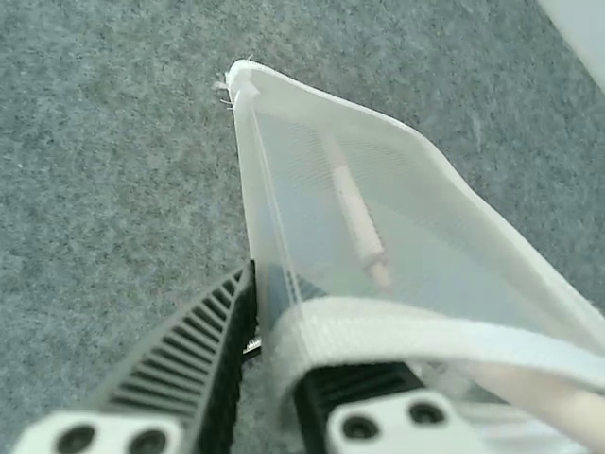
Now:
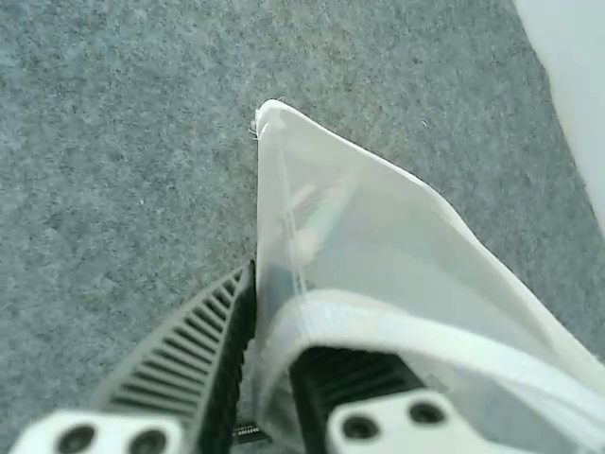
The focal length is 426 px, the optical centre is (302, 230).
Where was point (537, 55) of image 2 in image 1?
out of view
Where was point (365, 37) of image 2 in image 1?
out of view
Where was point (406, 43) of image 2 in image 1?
out of view
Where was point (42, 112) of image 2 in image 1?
out of view
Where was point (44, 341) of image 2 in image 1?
out of view
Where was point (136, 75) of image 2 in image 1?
out of view
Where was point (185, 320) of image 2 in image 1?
on the gripper
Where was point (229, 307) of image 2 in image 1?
on the gripper
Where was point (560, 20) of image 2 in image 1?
out of view
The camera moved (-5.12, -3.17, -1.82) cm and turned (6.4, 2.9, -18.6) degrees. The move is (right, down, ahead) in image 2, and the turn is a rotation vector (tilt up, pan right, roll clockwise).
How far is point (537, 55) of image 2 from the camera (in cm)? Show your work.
Same point in image 1: out of view, so can't triangulate
Estimated depth ≈ 35.8 cm
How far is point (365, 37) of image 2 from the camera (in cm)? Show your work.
Same point in image 1: out of view, so can't triangulate
Estimated depth ≈ 29.6 cm
